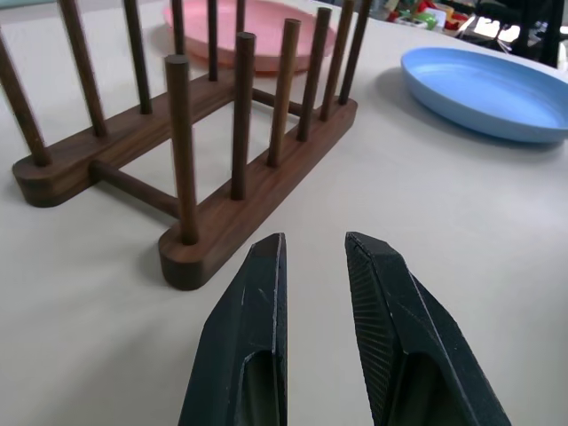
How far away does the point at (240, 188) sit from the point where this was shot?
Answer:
Roughly 179 millimetres
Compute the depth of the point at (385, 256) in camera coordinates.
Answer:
Roughly 81 millimetres
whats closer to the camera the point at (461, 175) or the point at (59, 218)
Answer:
The point at (59, 218)
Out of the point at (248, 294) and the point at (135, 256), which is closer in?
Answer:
The point at (248, 294)
